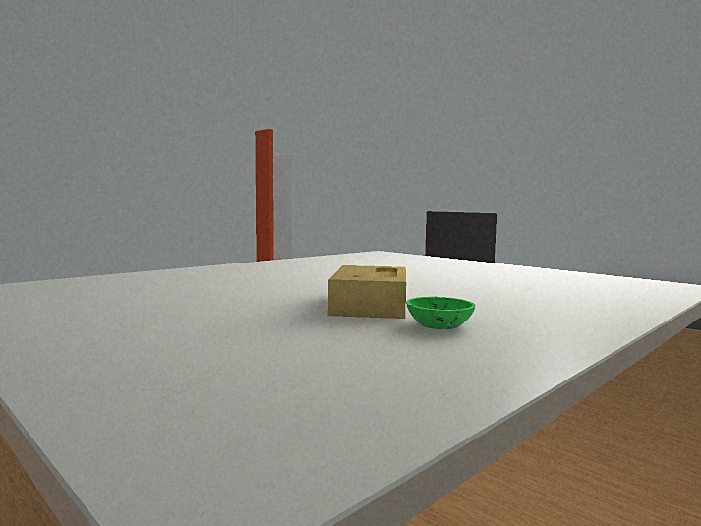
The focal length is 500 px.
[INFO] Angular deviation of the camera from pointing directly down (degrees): 83
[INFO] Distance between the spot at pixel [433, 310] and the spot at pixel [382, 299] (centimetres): 9
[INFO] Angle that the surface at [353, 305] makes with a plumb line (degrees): 0
